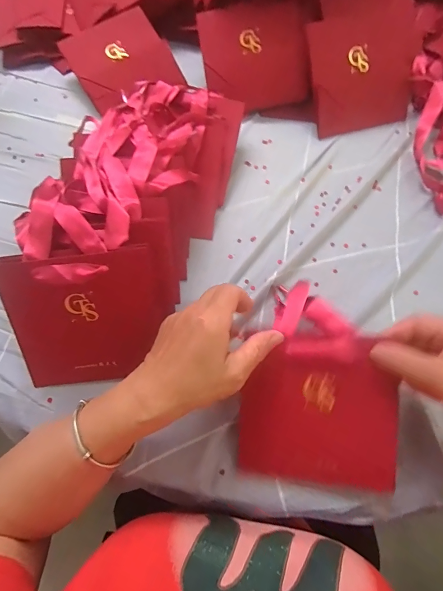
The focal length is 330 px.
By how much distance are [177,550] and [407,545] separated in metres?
1.355

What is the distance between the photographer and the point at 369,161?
1.514 ft

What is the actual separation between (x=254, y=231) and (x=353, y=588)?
340 mm

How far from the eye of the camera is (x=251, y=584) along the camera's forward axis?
0.247 m

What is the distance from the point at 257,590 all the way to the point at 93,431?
0.164 meters

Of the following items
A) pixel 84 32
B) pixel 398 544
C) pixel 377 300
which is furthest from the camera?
pixel 398 544

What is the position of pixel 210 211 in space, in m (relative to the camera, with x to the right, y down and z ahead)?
(-0.015, -0.105, 0.415)

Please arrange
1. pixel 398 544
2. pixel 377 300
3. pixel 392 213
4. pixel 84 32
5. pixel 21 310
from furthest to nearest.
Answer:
pixel 398 544 → pixel 84 32 → pixel 392 213 → pixel 377 300 → pixel 21 310

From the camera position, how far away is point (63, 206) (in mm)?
296

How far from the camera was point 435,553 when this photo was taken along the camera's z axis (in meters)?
1.122

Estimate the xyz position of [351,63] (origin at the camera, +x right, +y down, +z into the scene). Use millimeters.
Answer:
(180, -322, 456)

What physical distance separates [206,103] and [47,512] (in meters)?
0.462

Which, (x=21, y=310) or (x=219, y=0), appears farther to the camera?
(x=219, y=0)

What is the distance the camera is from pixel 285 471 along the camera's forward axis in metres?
0.310

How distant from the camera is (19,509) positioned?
0.272m

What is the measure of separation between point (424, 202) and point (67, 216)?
43.5 cm

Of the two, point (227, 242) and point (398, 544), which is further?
point (398, 544)

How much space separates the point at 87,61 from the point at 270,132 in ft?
0.963

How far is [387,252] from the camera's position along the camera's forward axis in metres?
0.409

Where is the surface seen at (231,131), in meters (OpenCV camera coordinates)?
(0.013, -0.214, 0.428)

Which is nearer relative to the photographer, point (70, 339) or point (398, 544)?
point (70, 339)

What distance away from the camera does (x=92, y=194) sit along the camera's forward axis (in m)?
0.325

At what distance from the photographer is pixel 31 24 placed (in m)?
0.509
